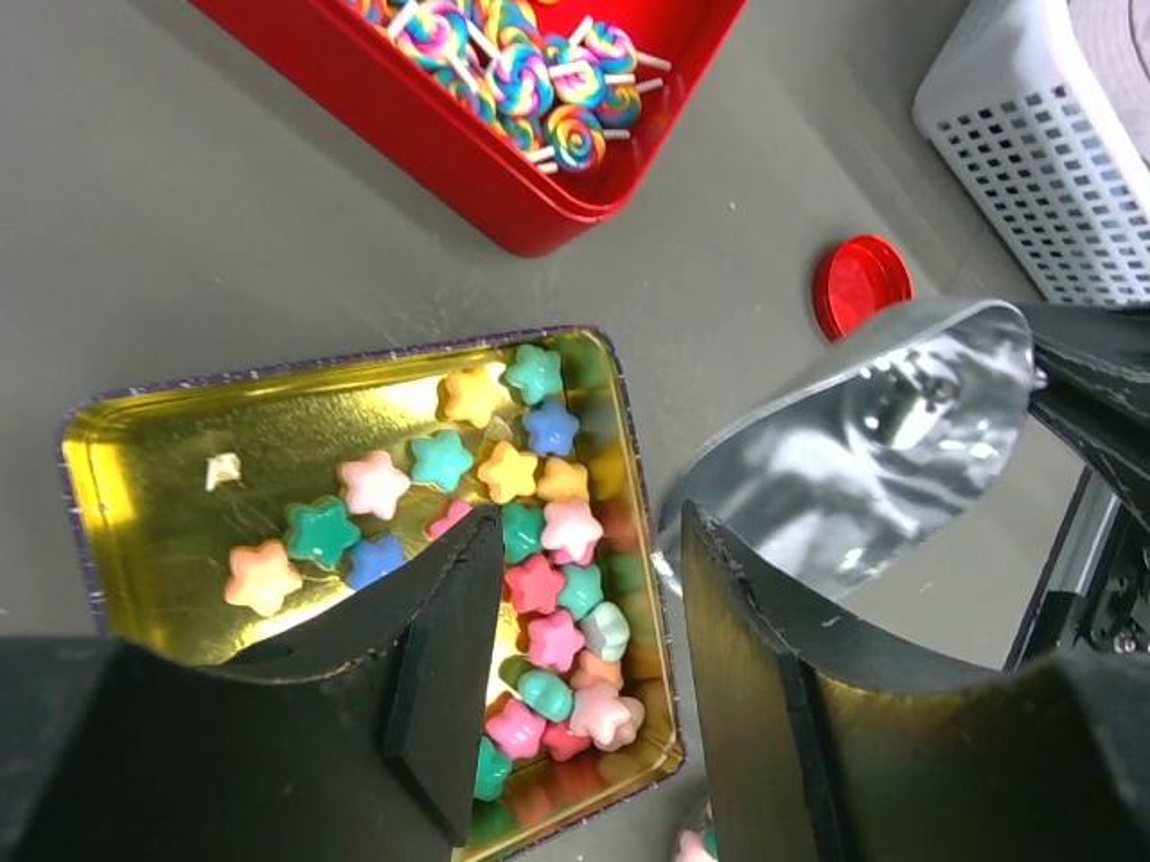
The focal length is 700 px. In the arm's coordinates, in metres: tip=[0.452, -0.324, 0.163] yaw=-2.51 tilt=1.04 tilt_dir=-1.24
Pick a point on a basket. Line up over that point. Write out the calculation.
Basket: pixel (1012, 106)
Where the gripper would land: (433, 511)
Gap right in the picture ≈ 0.272 m
Gap up in the picture ≈ 0.200 m
Picture right, in the arm's axes = (cos(yaw), sin(yaw)) = (cos(-2.51), sin(-2.51)) = (-0.807, -0.590)
Picture up, in the arm's axes = (-sin(yaw), cos(yaw)) = (0.590, -0.807)
Move = gap right × picture right + gap up × picture up = 0.272 × (-0.807, -0.590) + 0.200 × (0.590, -0.807) = (-0.102, -0.322) m
New position = tip + move = (0.452, -0.324) + (-0.102, -0.322) = (0.350, -0.646) m
Length of the move = √((-0.102)² + (-0.322)²) = 0.338 m
Lined up already (within 0.02 m)? 0.338 ≥ 0.02, so no
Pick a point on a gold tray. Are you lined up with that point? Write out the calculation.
Gold tray: pixel (157, 534)
Where the gripper would land: (433, 511)
Gap right in the picture ≈ -0.093 m
Gap up in the picture ≈ -0.007 m
Picture right, in the arm's axes = (cos(yaw), sin(yaw)) = (cos(-2.51), sin(-2.51)) = (-0.807, -0.590)
Picture up, in the arm's axes = (-sin(yaw), cos(yaw)) = (0.590, -0.807)
Move = gap right × picture right + gap up × picture up = -0.093 × (-0.807, -0.590) + (-0.007) × (0.590, -0.807) = (0.071, 0.061) m
New position = tip + move = (0.452, -0.324) + (0.071, 0.061) = (0.523, -0.263) m
Length of the move = √(0.071² + 0.061²) = 0.094 m
Lined up (within 0.02 m)? 0.094 ≥ 0.02, so no
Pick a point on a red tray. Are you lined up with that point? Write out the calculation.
Red tray: pixel (313, 40)
Where the gripper would land: (433, 511)
Gap right in the picture ≈ -0.052 m
Gap up in the picture ≈ 0.154 m
Picture right, in the arm's axes = (cos(yaw), sin(yaw)) = (cos(-2.51), sin(-2.51)) = (-0.807, -0.590)
Picture up, in the arm's axes = (-sin(yaw), cos(yaw)) = (0.590, -0.807)
Move = gap right × picture right + gap up × picture up = -0.052 × (-0.807, -0.590) + 0.154 × (0.590, -0.807) = (0.133, -0.094) m
New position = tip + move = (0.452, -0.324) + (0.133, -0.094) = (0.585, -0.418) m
Length of the move = √(0.133² + (-0.094)²) = 0.163 m
Lined up (within 0.02 m)? 0.163 ≥ 0.02, so no
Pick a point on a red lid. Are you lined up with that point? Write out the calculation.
Red lid: pixel (865, 277)
Where the gripper would land: (433, 511)
Gap right in the picture ≈ 0.237 m
Gap up in the picture ≈ 0.125 m
Picture right, in the arm's axes = (cos(yaw), sin(yaw)) = (cos(-2.51), sin(-2.51)) = (-0.807, -0.590)
Picture up, in the arm's axes = (-sin(yaw), cos(yaw)) = (0.590, -0.807)
Move = gap right × picture right + gap up × picture up = 0.237 × (-0.807, -0.590) + 0.125 × (0.590, -0.807) = (-0.118, -0.241) m
New position = tip + move = (0.452, -0.324) + (-0.118, -0.241) = (0.334, -0.565) m
Length of the move = √((-0.118)² + (-0.241)²) = 0.268 m
Lined up (within 0.02 m)? 0.268 ≥ 0.02, so no
